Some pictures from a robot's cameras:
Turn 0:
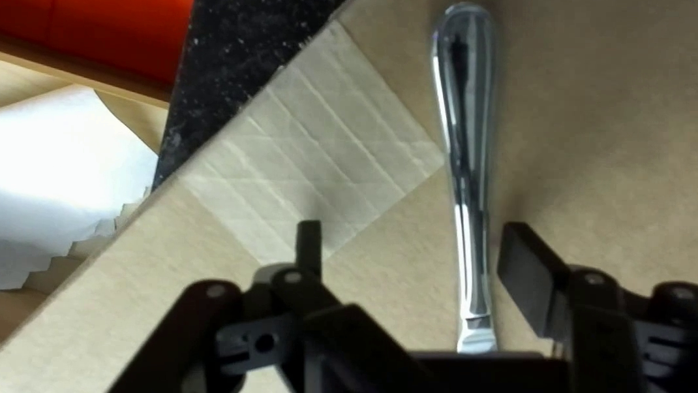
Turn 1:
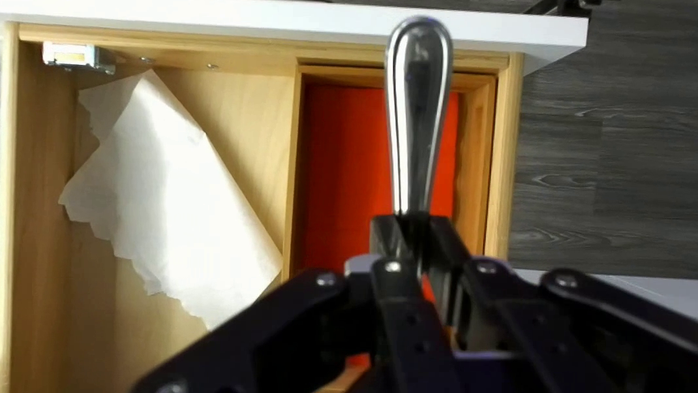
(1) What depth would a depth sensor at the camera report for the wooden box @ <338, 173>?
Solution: It's roughly 0.420 meters from the lens.
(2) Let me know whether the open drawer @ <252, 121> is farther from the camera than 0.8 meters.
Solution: no
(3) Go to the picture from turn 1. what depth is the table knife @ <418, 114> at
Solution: Depth: 0.158 meters.
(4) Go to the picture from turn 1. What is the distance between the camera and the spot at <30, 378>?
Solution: Roughly 0.379 meters from the viewpoint.
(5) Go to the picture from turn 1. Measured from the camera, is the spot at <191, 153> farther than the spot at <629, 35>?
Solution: no
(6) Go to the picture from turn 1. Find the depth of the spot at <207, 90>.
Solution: Around 0.426 meters.
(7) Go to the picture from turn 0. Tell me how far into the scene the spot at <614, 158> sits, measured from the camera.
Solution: It's about 0.169 meters away.
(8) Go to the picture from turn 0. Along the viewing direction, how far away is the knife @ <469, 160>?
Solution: Its depth is about 0.159 meters.
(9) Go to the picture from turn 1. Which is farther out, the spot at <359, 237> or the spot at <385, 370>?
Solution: The spot at <359, 237> is further away.
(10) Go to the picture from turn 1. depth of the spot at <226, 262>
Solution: 0.418 meters or so.
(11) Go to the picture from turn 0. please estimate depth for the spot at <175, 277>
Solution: 0.172 meters, roughly.
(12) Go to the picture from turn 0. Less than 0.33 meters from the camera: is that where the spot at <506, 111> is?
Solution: yes
